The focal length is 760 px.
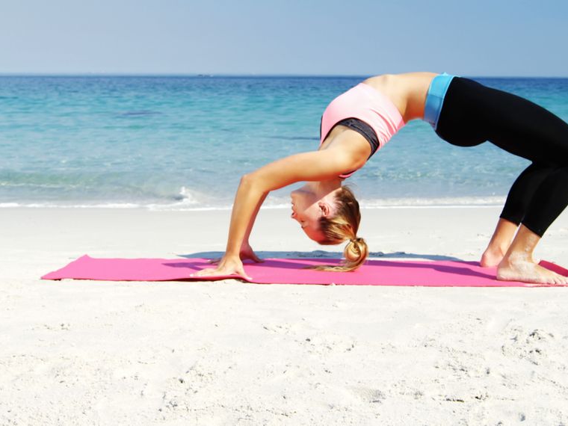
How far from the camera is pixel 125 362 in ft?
8.10

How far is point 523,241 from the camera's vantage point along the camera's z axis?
11.8ft

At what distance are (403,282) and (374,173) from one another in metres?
5.96

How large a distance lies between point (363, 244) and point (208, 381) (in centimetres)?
165

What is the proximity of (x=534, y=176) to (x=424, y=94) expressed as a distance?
794 mm

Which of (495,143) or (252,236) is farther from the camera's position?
(252,236)

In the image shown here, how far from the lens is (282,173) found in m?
3.46

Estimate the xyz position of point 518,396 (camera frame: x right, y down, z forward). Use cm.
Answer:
(66, 52, 213)

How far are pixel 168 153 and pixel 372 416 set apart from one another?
9643 millimetres

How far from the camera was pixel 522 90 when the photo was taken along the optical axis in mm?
40867

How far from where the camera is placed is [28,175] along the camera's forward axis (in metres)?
9.11

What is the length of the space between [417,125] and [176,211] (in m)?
9.94

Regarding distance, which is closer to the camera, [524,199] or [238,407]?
[238,407]

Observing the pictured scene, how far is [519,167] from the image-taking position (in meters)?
10.2

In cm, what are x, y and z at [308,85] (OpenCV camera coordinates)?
(157, -820, 4914)

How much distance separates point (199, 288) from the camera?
351 centimetres

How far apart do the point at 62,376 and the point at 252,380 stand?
0.57 m

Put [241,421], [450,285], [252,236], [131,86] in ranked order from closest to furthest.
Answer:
[241,421]
[450,285]
[252,236]
[131,86]

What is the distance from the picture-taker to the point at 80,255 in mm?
4567

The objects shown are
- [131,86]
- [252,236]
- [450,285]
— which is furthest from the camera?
[131,86]

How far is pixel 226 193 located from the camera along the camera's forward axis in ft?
26.7

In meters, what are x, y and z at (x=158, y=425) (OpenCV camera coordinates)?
(-0.32, 0.55, 2.00)

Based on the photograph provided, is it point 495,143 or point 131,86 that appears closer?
point 495,143
